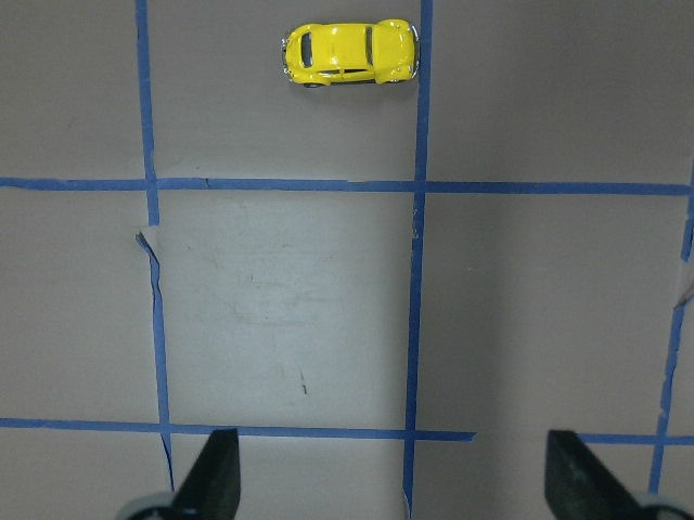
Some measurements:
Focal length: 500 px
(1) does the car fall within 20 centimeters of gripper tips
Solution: no
